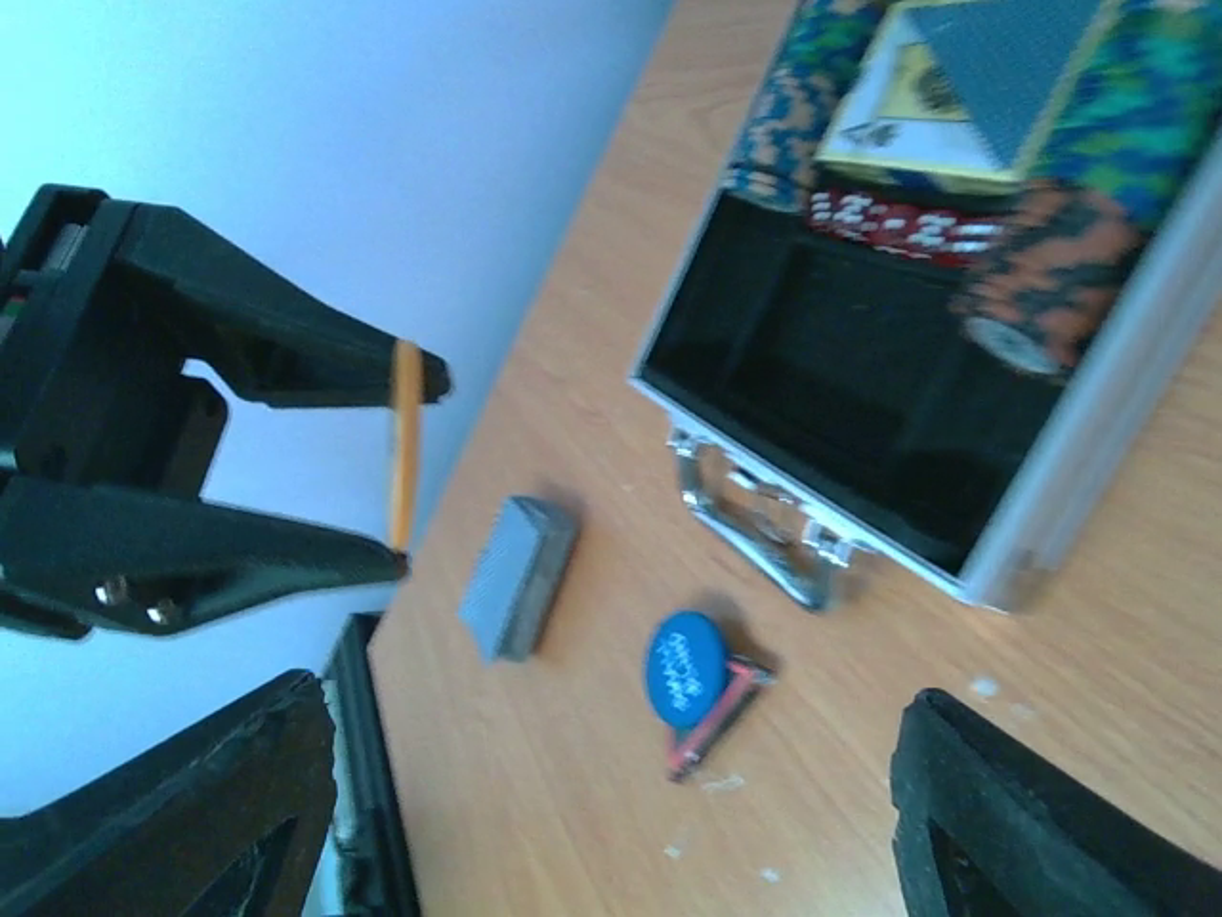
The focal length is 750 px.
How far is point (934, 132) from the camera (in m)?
0.256
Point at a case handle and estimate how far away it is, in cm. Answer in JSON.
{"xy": [812, 587], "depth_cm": 28.0}
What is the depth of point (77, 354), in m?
0.163
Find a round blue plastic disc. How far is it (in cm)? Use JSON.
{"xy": [684, 663], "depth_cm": 31.3}
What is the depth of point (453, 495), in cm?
59.5
